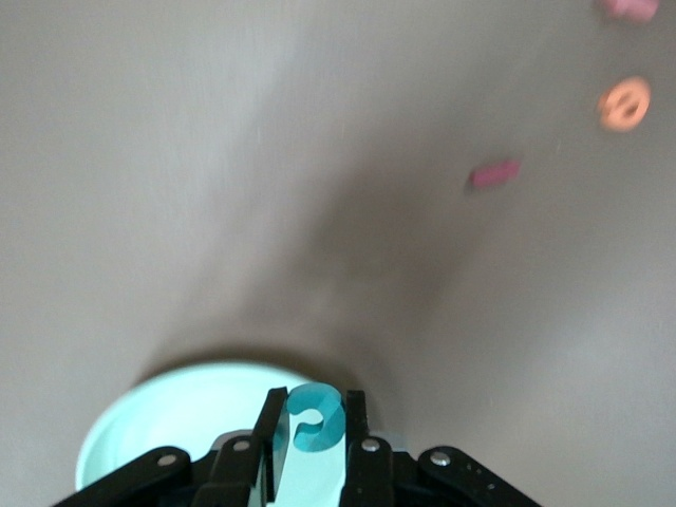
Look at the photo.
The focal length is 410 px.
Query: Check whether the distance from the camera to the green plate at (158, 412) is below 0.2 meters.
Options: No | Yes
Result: No
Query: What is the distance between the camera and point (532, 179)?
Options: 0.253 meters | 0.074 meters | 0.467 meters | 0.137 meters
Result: 0.253 meters
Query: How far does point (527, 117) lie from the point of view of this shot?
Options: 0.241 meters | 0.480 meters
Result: 0.241 meters
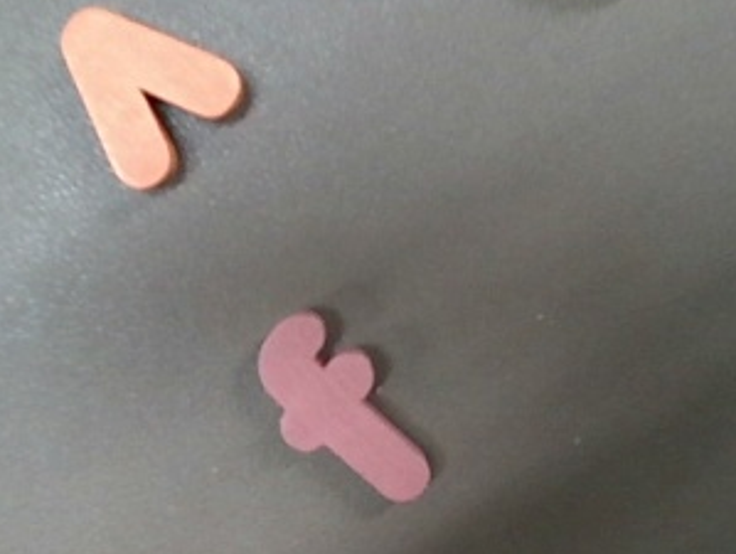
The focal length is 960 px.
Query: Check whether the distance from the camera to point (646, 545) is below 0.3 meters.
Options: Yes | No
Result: Yes
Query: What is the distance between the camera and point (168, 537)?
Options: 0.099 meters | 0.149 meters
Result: 0.149 meters
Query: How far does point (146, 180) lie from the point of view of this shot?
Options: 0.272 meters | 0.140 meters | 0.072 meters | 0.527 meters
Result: 0.140 meters
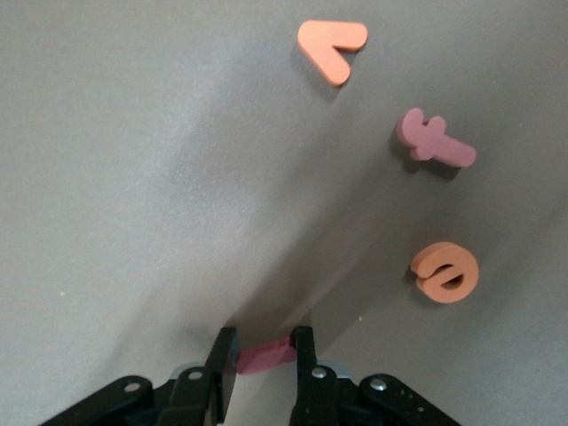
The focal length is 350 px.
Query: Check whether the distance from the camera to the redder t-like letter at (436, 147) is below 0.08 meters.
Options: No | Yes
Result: No
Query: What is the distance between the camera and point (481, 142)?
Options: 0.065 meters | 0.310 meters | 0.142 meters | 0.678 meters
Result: 0.142 meters
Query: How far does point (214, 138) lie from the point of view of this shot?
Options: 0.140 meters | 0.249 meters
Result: 0.140 meters
